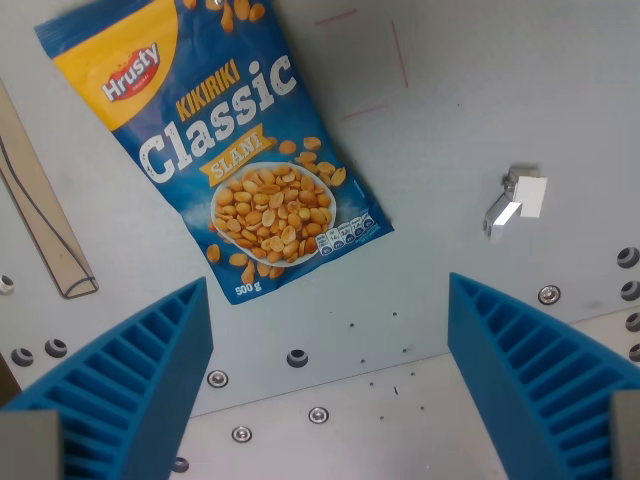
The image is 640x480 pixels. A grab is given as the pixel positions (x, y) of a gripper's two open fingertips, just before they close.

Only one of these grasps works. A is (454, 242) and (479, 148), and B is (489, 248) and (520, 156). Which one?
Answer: B

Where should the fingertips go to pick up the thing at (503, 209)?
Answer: [[485, 193], [543, 217]]

